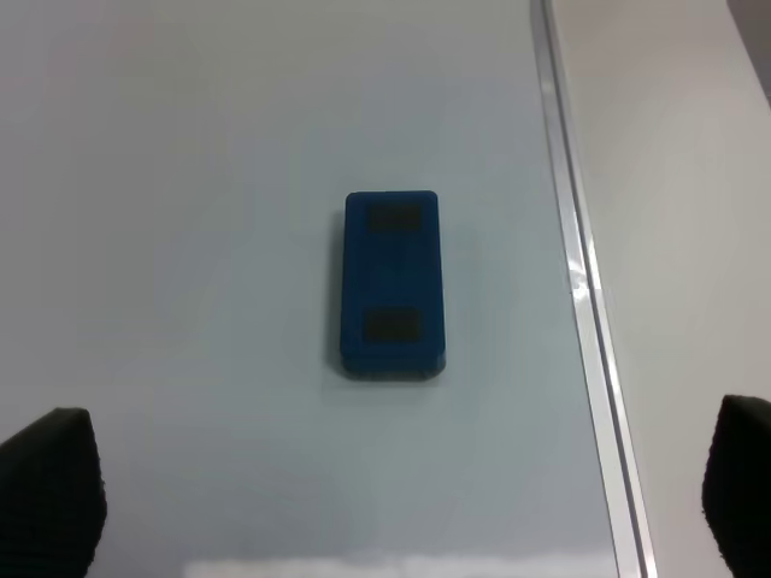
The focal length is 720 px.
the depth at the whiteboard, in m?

Approximately 0.475 meters.

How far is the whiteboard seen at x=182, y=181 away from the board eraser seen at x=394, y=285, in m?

Approximately 0.179 meters.

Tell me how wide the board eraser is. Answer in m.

About 0.053 meters, judging by the image.

